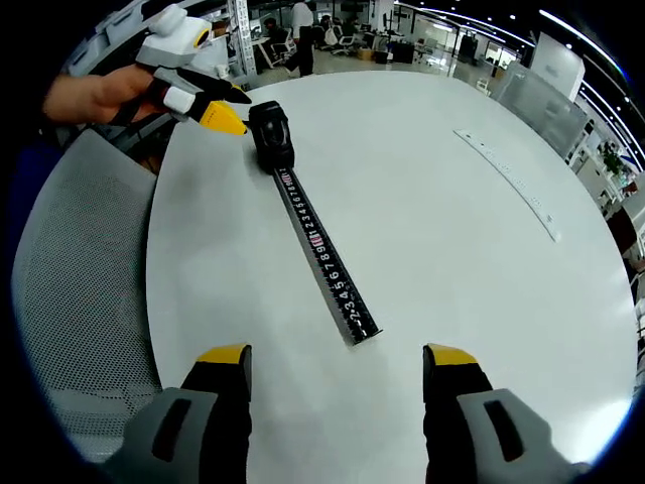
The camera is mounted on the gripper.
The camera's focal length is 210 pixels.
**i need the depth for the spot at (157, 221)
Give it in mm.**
239

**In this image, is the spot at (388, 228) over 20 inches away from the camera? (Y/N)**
N.

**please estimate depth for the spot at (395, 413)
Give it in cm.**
14

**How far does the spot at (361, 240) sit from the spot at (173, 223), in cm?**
25

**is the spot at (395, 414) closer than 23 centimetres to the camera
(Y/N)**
Y.

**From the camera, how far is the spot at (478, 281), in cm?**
19

